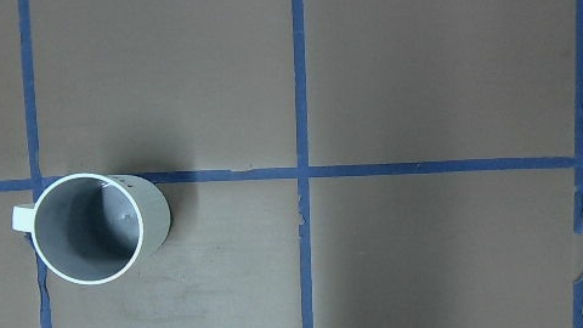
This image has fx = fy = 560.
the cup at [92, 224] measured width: 11 cm
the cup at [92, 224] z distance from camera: 51 cm
